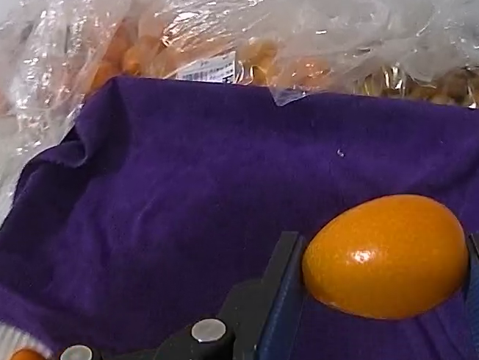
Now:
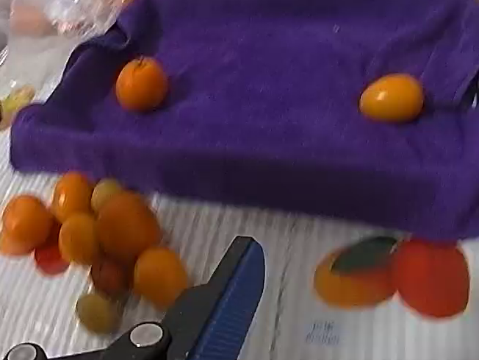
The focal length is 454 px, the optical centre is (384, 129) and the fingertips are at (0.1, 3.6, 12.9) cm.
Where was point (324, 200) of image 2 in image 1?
out of view
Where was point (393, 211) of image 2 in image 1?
out of view
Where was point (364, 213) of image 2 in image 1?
out of view
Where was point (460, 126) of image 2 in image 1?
out of view
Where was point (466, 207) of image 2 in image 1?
out of view
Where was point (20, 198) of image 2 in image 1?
out of view
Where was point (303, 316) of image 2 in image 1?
out of view
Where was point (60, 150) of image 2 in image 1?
[9, 309]
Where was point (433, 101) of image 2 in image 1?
[462, 279]
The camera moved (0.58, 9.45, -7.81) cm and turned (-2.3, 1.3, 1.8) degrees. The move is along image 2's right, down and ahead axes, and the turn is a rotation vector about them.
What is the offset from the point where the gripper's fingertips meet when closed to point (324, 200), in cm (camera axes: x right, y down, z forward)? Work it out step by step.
In image 1: out of view, so can't triangulate
Estimated depth ≈ 25.4 cm
Right of the camera = (x − centre x) × depth ÷ focal length = (324 − 384) × 25.4 ÷ 454 = -3.4 cm
Down from the camera = (y − centre y) × depth ÷ focal length = (200 − 129) × 25.4 ÷ 454 = 4.0 cm
Offset = (right, down, depth) − fingertips = (-3.4, 4.0, 25.4) − (0.1, 3.6, 12.9) = (-3.5, 0.4, 12.5) cm
Would closing now pinch that exact spot? no
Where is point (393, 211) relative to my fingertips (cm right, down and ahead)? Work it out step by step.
In image 1: out of view, so can't triangulate
Estimated depth ≈ 25.0 cm
Right of the camera = (x − centre x) × depth ÷ focal length = (393 − 384) × 25.0 ÷ 454 = 0.5 cm
Down from the camera = (y − centre y) × depth ÷ focal length = (211 − 129) × 25.0 ÷ 454 = 4.5 cm
Offset = (right, down, depth) − fingertips = (0.5, 4.5, 25.0) − (0.1, 3.6, 12.9) = (0.4, 0.9, 12.1) cm
Would closing now pinch that exact spot? no
